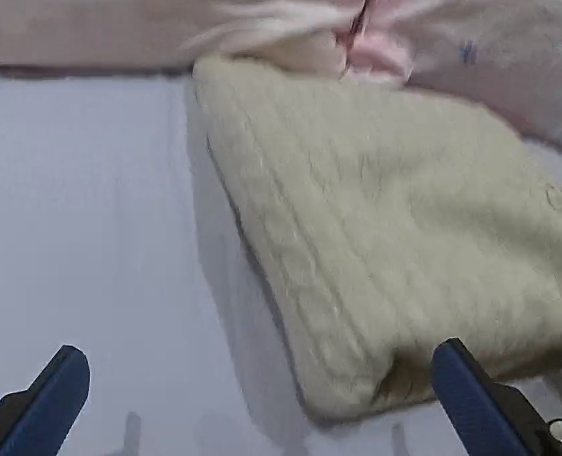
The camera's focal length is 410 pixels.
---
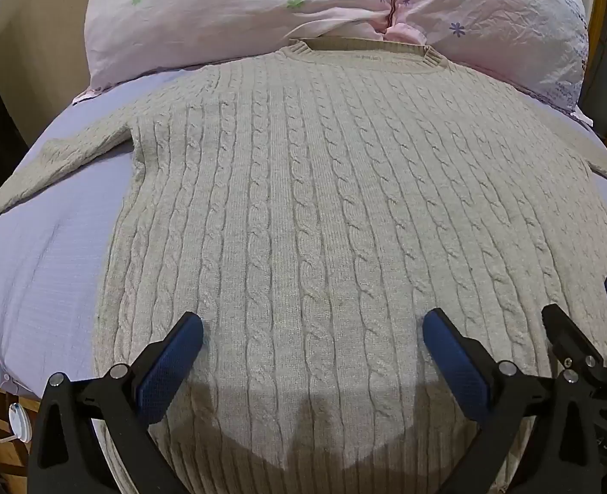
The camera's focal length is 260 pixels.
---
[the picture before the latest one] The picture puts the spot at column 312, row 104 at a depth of 22.1 cm.
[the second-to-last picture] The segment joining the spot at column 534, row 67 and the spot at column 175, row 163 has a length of 39.3 cm.
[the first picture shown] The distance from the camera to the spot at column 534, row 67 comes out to 36.8 cm.
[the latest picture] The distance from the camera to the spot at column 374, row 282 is 11.9 cm.
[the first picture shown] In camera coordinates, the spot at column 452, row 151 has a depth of 22.3 cm.
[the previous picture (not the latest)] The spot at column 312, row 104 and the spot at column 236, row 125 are 4.6 cm apart.
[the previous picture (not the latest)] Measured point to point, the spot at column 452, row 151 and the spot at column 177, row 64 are 21.0 cm apart.
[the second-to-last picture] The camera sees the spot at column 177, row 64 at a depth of 29.6 cm.
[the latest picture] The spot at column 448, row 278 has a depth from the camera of 11.6 cm.
